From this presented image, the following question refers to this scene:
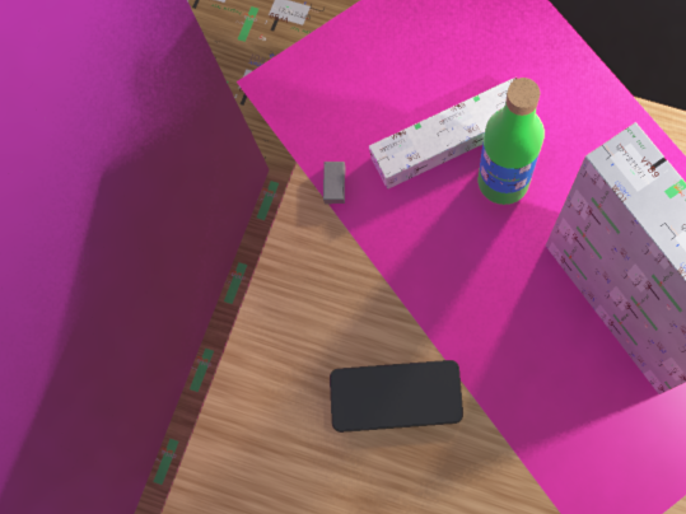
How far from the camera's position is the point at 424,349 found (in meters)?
0.988

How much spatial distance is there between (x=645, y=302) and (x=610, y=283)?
64 mm

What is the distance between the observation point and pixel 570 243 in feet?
3.006

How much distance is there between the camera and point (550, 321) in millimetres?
982

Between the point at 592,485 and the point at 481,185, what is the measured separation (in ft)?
1.145

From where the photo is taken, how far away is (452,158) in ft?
3.418

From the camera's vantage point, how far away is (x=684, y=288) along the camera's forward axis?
0.716 meters

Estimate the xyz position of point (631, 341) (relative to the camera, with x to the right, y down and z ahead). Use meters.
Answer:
(0.304, 0.089, 0.925)

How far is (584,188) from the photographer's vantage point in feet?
2.584

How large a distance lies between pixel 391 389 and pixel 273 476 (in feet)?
0.510

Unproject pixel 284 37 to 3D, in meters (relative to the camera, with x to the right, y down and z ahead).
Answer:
(-0.125, -0.475, 1.956)

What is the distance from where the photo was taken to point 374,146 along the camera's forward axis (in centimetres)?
101.7

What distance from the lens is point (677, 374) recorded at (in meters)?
0.856

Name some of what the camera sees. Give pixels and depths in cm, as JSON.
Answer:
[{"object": "bottle", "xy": [512, 145], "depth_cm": 87.3}, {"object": "block", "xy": [334, 182], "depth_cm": 103.1}, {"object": "box", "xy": [437, 138], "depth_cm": 101.2}, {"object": "phone", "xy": [396, 396], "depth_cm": 96.9}]

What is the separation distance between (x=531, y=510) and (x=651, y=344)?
8.58 inches
